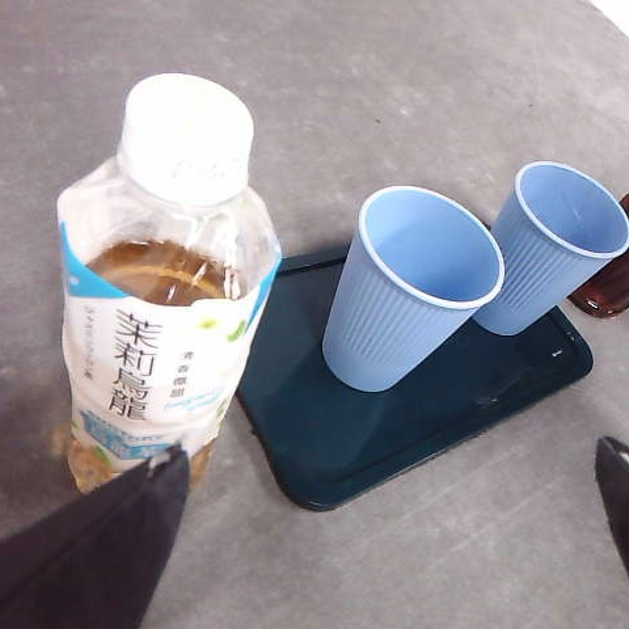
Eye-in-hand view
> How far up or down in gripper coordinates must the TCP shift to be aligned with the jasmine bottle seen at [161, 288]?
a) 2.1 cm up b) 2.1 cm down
a
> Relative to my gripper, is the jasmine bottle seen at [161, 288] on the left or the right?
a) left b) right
a
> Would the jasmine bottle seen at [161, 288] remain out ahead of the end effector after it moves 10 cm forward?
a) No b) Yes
a
